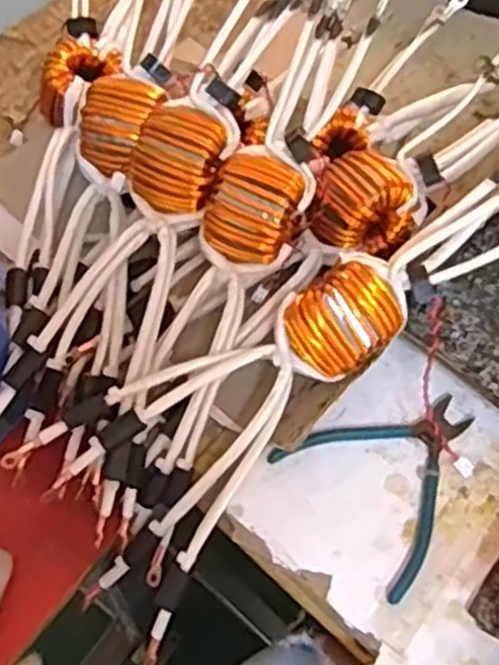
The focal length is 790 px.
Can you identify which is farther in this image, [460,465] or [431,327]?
[431,327]

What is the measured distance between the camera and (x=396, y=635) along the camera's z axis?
512 millimetres

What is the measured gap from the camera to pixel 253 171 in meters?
0.576

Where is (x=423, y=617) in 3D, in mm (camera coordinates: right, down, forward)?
(115, 187, 519)

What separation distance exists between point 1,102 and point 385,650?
603mm

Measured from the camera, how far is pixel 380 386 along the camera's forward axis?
60.6 centimetres

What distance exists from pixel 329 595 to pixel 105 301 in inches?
10.73

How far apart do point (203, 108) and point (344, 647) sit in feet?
1.310

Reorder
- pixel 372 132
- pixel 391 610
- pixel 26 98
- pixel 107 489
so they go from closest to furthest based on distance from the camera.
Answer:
1. pixel 391 610
2. pixel 107 489
3. pixel 372 132
4. pixel 26 98

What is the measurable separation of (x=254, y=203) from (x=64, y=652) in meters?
0.711

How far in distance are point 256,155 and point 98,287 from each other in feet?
0.518

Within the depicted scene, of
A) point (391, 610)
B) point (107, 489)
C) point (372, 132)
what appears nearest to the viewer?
point (391, 610)

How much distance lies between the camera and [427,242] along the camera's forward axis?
0.561 meters

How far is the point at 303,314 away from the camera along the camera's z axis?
0.556 meters

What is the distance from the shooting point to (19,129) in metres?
0.760

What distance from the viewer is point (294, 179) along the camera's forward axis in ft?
1.897

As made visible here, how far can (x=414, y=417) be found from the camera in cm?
59.4

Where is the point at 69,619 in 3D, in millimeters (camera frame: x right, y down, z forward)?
(-230, 368, 1029)

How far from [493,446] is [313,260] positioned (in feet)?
0.639

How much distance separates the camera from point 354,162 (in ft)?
1.973

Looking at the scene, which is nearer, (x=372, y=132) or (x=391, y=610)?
(x=391, y=610)

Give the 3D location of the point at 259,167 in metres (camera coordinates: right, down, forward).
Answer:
(0.008, -0.122, 0.577)
